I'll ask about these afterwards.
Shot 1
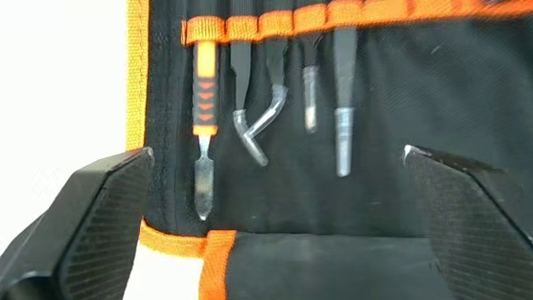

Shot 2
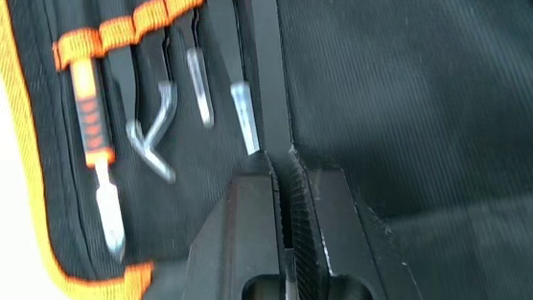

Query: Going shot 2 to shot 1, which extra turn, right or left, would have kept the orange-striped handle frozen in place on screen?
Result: right
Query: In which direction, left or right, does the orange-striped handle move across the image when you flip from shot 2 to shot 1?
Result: right
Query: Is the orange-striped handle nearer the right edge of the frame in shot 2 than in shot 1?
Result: no
